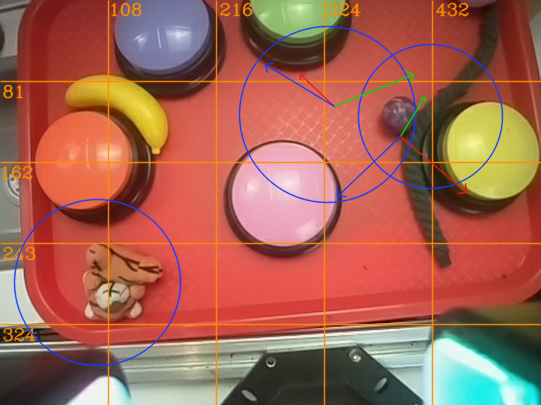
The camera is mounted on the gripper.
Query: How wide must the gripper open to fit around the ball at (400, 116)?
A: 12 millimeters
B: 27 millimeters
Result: B
